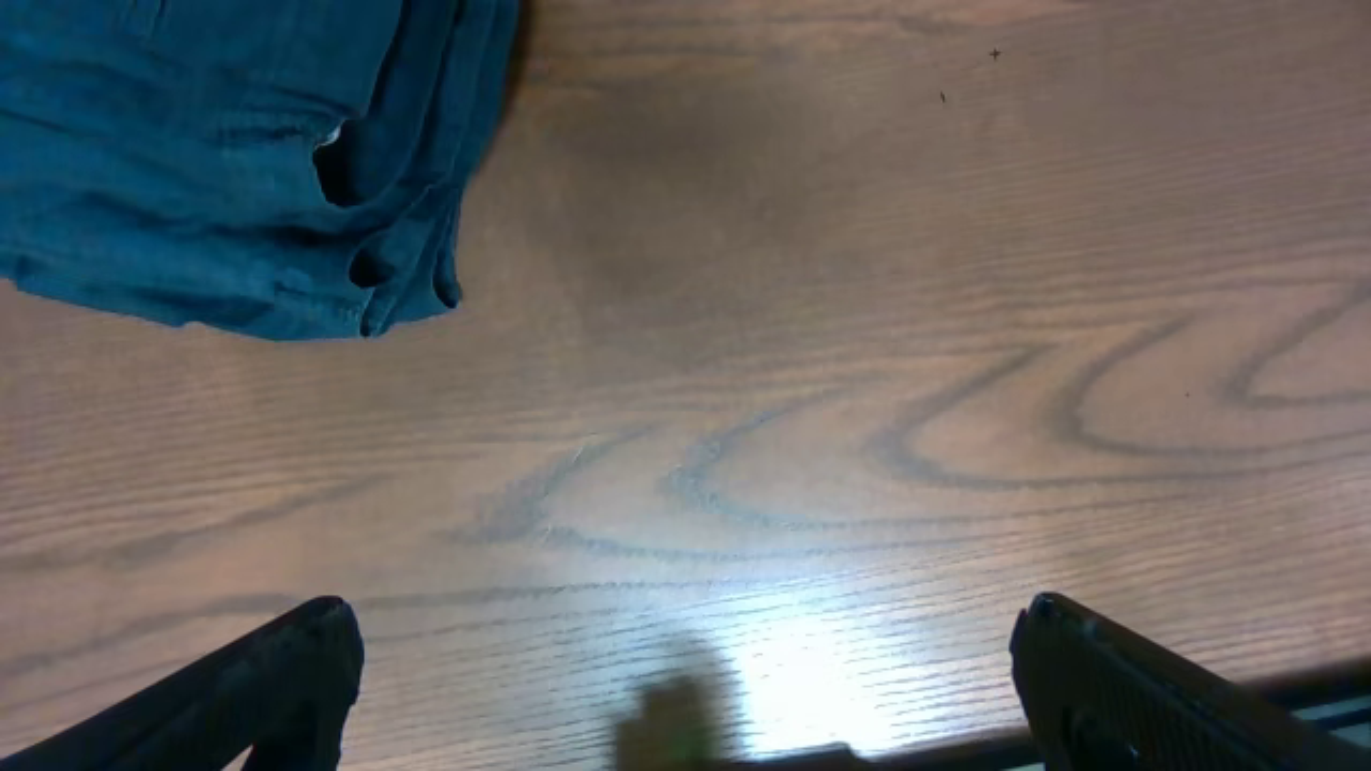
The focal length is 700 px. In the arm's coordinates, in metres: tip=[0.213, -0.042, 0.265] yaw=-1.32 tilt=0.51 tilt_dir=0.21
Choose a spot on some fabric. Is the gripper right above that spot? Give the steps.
Fabric: at (245, 138)
Going straight down, the gripper lands at: (674, 477)
Error right in the image ≈ -0.172 m
Error up in the image ≈ 0.139 m
Image right, in the arm's axes = (cos(yaw), sin(yaw)) = (cos(-1.32), sin(-1.32)) = (0.248, -0.969)
Image up, in the arm's axes = (-sin(yaw), cos(yaw)) = (0.969, 0.248)
Move = error right × image right + error up × image up = -0.172 × (0.248, -0.969) + 0.139 × (0.969, 0.248) = (0.092, 0.201) m
Goal = tip + move = (0.213, -0.042) + (0.092, 0.201) = (0.305, 0.159) m
Distance to move = √(0.092² + 0.201²) = 0.221 m
Lined up (within 0.02 m)? 0.221 ≥ 0.02, so no
